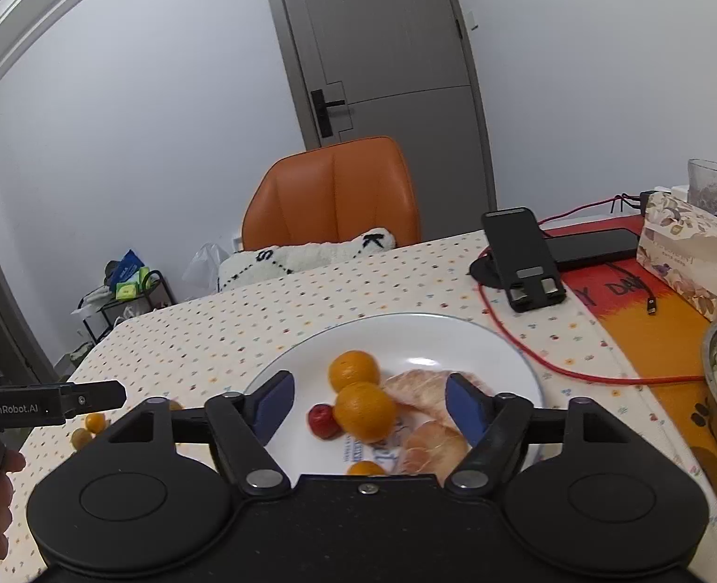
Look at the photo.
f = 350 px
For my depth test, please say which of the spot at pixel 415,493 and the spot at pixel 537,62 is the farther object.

the spot at pixel 537,62

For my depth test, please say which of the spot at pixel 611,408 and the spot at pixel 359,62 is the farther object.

the spot at pixel 359,62

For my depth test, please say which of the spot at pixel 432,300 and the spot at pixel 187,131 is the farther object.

the spot at pixel 187,131

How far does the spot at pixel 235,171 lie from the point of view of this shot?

159.8cm

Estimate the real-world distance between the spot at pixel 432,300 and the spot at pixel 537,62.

107.6cm

